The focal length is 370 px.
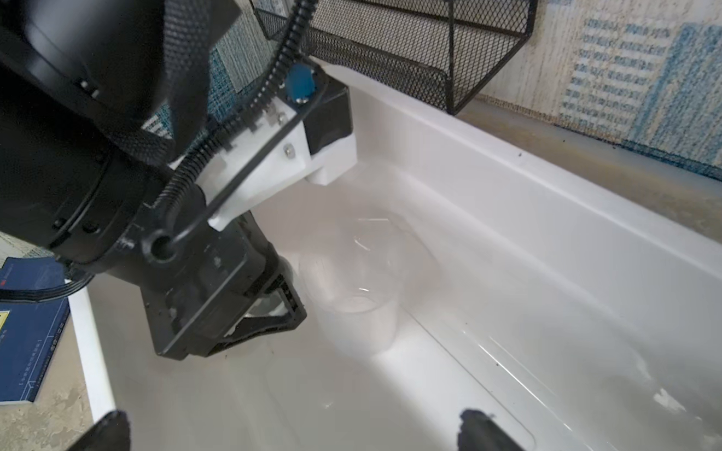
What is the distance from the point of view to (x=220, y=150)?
6.64 inches

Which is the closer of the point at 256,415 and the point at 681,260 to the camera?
the point at 681,260

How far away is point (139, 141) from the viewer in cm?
12.2

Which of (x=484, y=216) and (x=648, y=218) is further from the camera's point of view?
(x=484, y=216)

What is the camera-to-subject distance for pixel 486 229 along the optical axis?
0.259 m

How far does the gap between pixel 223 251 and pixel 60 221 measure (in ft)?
0.215

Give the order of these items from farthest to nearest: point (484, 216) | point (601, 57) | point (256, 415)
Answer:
point (601, 57) > point (256, 415) > point (484, 216)

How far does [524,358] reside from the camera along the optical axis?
0.307 m

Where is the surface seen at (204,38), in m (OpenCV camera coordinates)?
(-0.048, -0.053, 0.106)

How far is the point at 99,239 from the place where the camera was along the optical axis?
13.0cm

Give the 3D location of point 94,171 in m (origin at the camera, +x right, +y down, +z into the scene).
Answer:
(-0.099, -0.019, 0.122)

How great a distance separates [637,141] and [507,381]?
280 mm

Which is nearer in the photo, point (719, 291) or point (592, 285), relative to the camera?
point (719, 291)

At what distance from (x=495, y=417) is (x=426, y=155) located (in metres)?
0.184

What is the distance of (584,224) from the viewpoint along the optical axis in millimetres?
195

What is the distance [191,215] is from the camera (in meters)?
0.160

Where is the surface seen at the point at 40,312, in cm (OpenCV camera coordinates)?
(-39.8, 10.2, 39.6)

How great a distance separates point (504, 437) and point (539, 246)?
15.9 cm

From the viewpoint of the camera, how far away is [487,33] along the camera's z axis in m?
0.431

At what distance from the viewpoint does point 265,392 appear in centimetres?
31.9

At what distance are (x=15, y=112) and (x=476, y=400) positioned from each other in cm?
31.6

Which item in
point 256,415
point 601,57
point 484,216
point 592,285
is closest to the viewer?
point 592,285

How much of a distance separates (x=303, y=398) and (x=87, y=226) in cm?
23.7
